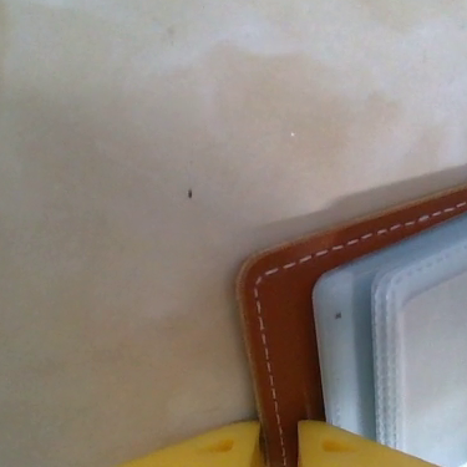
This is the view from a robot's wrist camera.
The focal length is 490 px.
[INFO] Wrist-cam up/down from the gripper axis toward the wallet located at (448, 325): Up.
[INFO] L/R of the wallet located at (448, 325) w.r.t. gripper: Right.
